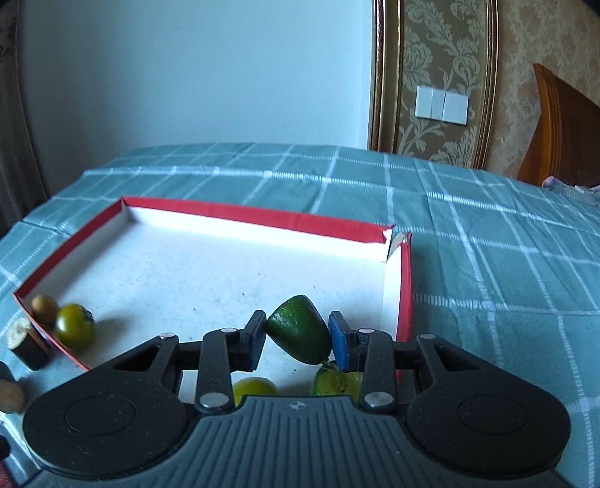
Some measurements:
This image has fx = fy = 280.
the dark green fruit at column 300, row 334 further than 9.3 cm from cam Yes.
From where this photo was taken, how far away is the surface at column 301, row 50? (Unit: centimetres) 62.5
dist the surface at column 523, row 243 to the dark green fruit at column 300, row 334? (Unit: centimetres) 33.3
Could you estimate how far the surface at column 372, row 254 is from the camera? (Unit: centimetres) 24.7
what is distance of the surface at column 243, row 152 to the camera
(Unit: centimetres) 52.7
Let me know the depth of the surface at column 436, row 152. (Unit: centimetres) 72.7
